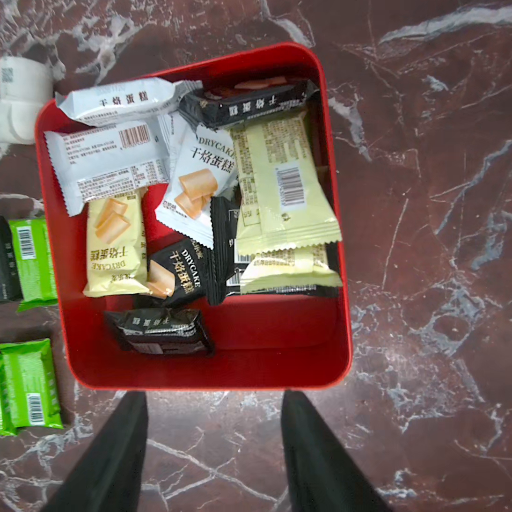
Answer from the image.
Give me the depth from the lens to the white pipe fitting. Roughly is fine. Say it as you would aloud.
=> twenty-four centimetres
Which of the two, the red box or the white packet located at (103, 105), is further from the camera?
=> the red box
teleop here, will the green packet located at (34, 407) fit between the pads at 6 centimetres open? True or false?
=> true
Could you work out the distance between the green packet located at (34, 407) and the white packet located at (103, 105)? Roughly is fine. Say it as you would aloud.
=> twenty-six centimetres
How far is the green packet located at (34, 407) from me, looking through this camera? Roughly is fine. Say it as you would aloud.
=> twenty-eight centimetres
